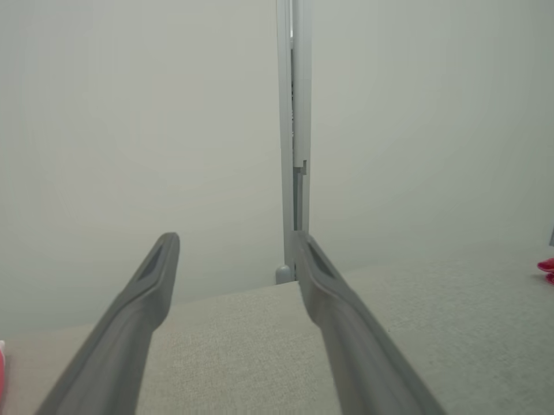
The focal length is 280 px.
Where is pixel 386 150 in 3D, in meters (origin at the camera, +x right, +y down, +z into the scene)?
(0.268, -0.140, 0.751)

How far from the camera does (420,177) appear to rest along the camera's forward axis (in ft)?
2.656

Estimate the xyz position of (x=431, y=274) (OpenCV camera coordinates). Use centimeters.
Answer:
(22.4, 9.9, 44.0)

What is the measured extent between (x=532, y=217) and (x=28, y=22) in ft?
4.668

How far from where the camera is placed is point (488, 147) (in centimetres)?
86.1

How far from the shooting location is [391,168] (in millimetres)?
771

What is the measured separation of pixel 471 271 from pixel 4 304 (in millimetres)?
857

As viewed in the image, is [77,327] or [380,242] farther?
[380,242]

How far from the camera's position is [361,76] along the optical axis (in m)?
0.678

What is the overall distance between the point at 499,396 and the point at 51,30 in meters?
0.750

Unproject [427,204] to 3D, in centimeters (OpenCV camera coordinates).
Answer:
(41.2, -0.7, 84.2)

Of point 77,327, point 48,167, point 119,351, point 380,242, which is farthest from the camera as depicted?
point 380,242

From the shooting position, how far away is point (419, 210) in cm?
84.1

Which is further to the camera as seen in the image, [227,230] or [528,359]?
[227,230]

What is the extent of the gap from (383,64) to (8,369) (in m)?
0.847

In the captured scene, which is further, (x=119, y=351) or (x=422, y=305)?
(x=422, y=305)

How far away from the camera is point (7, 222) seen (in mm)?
477

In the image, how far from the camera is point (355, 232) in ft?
2.593

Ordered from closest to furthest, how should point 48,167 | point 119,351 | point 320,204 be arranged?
1. point 119,351
2. point 48,167
3. point 320,204

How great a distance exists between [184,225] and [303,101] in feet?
1.245

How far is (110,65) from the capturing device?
48.8 cm

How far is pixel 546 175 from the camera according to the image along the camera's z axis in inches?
38.57

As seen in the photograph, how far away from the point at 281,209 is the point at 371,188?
245 millimetres
